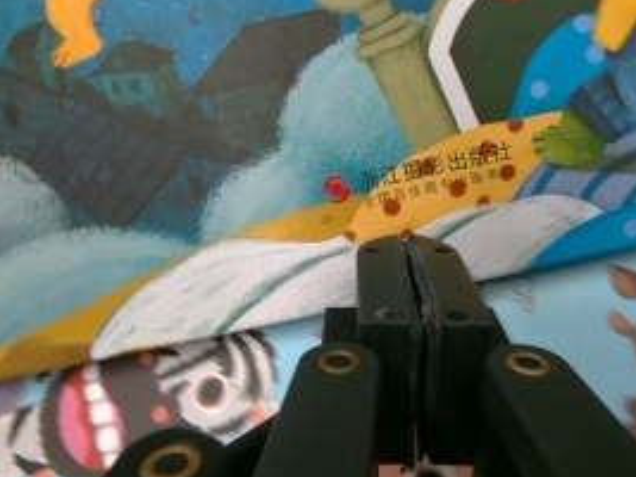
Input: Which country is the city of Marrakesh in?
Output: Marrakesh is in Morocco.
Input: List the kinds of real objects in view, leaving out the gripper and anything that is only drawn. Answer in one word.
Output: Books
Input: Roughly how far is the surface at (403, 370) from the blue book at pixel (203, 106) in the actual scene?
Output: 69 mm
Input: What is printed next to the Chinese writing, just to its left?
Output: A round red logo
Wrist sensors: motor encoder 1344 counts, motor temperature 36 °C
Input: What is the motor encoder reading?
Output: 1344 counts
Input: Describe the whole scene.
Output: A black gripper with its jaws together reaches in from the bottom of the view. Behind it are colorful illustrated covers, one overlapping another, with painted houses, pale clouds and a black-and-white striped animal face with its mouth open.
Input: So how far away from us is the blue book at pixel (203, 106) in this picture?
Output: 107 mm
